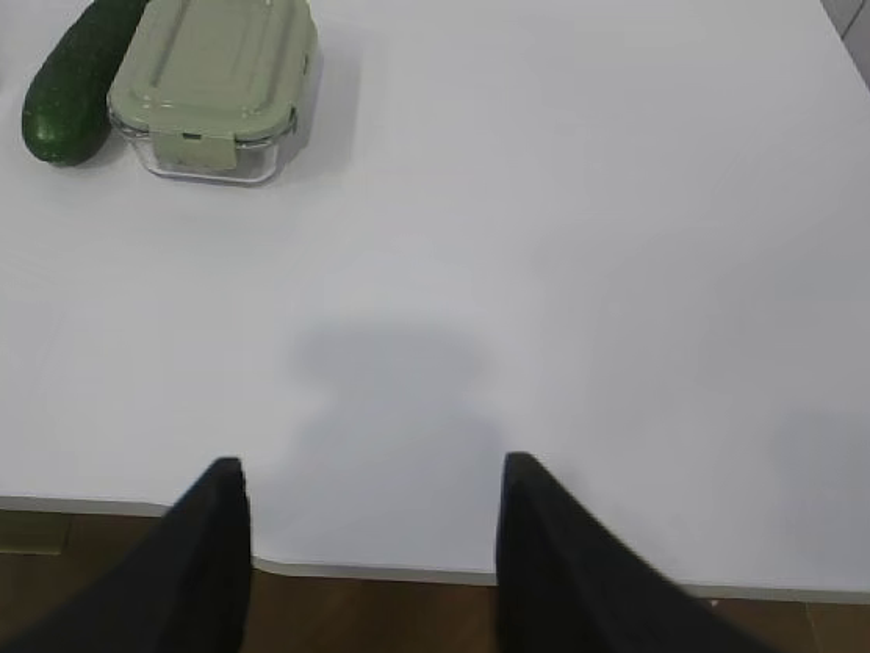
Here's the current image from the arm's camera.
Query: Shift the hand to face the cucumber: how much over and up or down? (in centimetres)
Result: 16.6 cm left / 0.8 cm up.
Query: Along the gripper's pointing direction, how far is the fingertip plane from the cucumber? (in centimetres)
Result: 36.0 cm.
